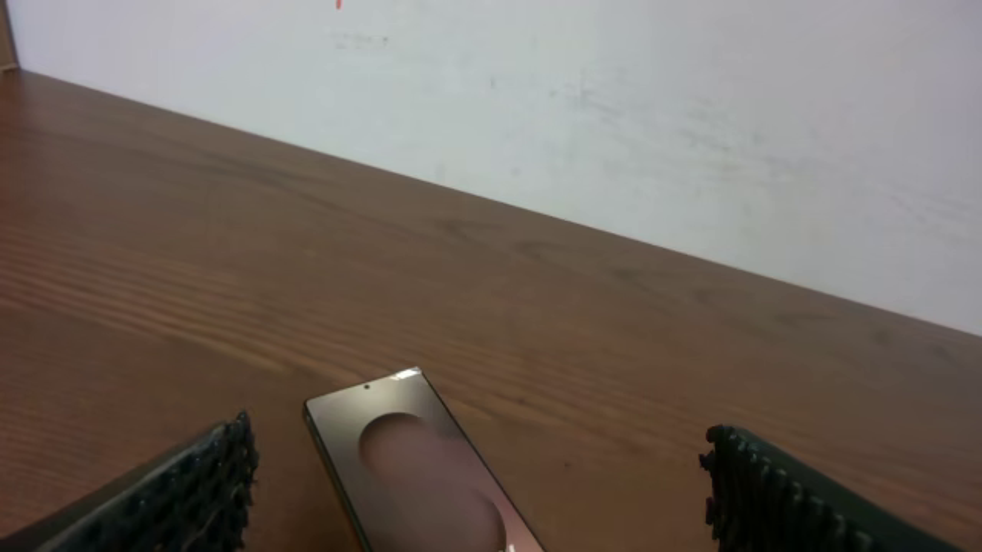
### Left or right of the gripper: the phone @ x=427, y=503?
Left

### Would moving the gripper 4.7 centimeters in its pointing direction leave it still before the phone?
Yes

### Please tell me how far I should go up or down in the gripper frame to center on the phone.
Down: 14.3 centimeters

